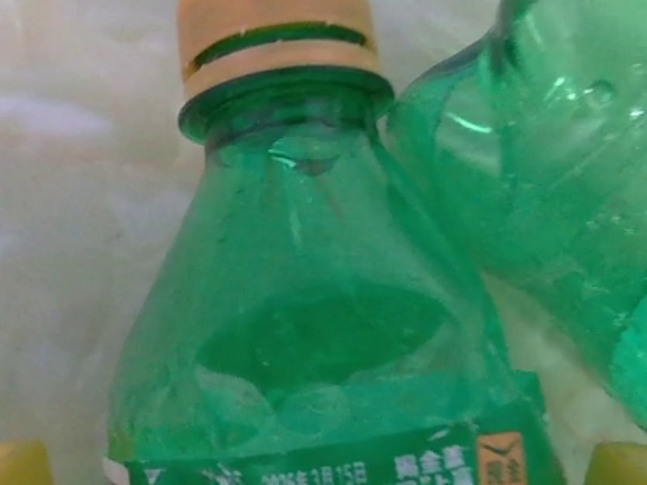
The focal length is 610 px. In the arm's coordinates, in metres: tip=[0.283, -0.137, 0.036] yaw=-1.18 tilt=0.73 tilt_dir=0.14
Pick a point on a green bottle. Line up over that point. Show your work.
Green bottle: pixel (329, 446)
Where the gripper would land: (317, 435)
Gap right in the image ≈ -0.007 m
Gap up in the image ≈ 0.003 m
Image right, in the arm's axes = (cos(yaw), sin(yaw)) = (cos(-1.18), sin(-1.18)) = (0.381, -0.925)
Image up, in the arm's axes = (-sin(yaw), cos(yaw)) = (0.925, 0.381)
Move = gap right * image right + gap up * image up = -0.007 * (0.381, -0.925) + 0.003 * (0.925, 0.381) = (0.000, 0.008) m
Target = tip + move = (0.283, -0.137) + (0.000, 0.008) = (0.283, -0.129) m
Length of the move = sqrt(0.000^2 + 0.008^2) = 0.008 m
Lined up already (within 0.02 m)? 0.008 < 0.02, so yes
